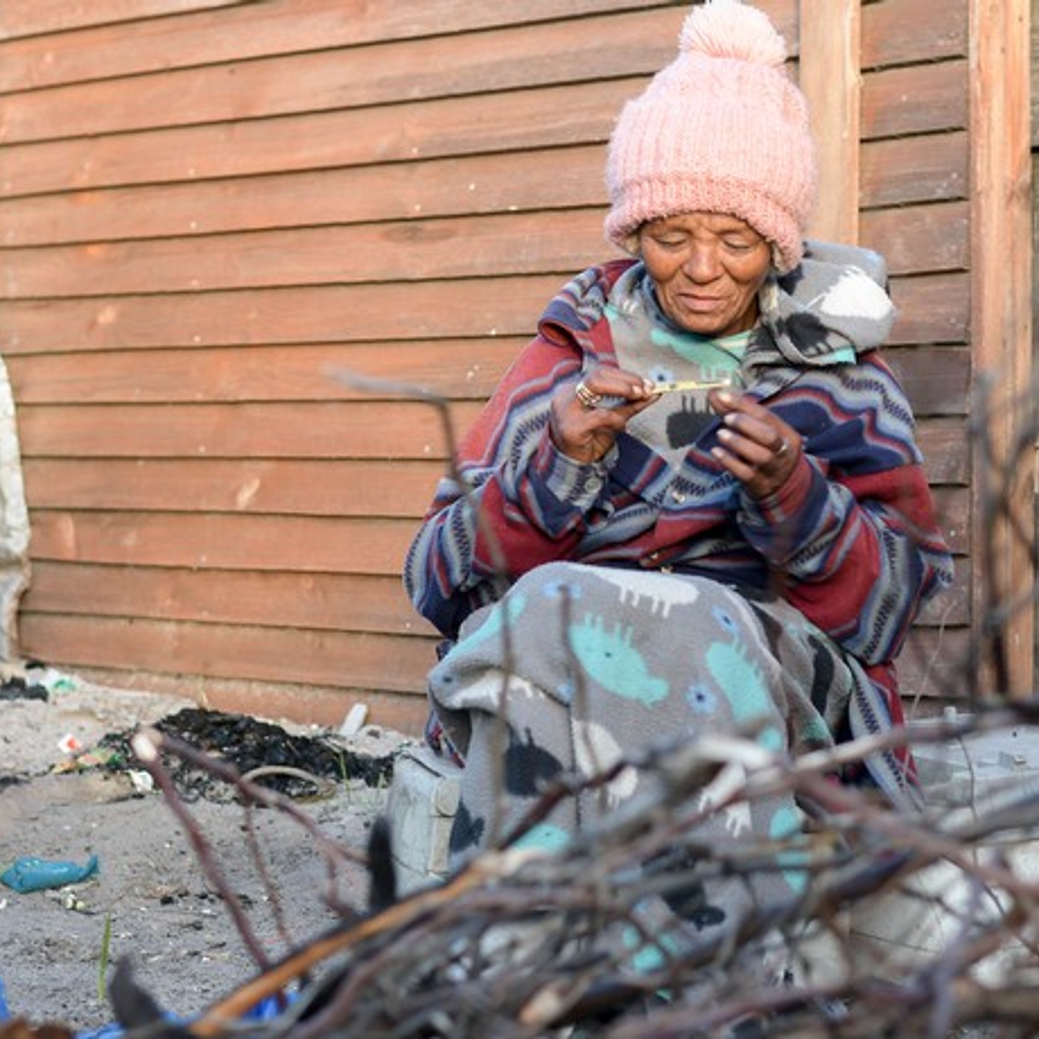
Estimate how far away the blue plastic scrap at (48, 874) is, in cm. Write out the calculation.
Edge pixels: (0, 875), (98, 872)
Real size ≈ 20.5 cm
Apparent size = √((98 − 0)² + (875 − 872)²) = 98 px
Focal length ≈ 2020 px
Distance = focal length × real size ÷ apparent size = 2020 × 20.5 ÷ 98 = 422.6 cm
